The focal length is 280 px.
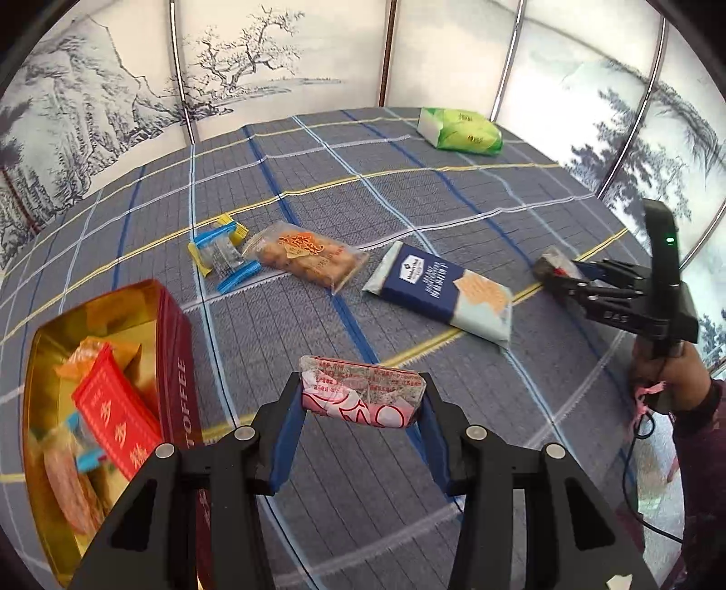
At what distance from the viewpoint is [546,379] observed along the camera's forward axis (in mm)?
192

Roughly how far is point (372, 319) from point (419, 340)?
0.127ft

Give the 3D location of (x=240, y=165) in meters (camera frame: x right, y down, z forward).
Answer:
(-0.172, -0.203, 0.334)

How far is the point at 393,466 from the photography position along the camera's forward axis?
6.08 inches

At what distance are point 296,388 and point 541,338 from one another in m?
0.217

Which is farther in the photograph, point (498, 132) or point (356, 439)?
point (498, 132)

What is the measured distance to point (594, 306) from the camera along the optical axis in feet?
0.559

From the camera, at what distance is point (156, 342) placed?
5.21 inches

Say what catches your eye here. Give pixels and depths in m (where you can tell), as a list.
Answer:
- gold-lined red rectangular toffee tin (179, 363): 0.154 m
- orange wrapper (94, 350)
- pink-and-white crinkled snack packet (363, 397): 0.112 m
- grey plaid tablecloth (409, 191): 0.315 m
- navy-and-pale-green biscuit pack (440, 288): 0.214 m
- red flat sachet (116, 415)

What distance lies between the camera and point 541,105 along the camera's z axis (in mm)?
624

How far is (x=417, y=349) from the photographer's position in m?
0.201

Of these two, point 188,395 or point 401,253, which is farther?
point 401,253

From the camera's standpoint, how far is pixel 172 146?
0.454 m

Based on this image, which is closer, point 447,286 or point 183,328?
point 183,328

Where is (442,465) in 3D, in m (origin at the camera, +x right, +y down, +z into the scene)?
(0.023, 0.046, 0.070)

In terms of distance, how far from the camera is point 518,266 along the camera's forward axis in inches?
10.25

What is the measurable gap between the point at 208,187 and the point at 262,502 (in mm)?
356

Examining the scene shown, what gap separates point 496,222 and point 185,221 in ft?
1.205
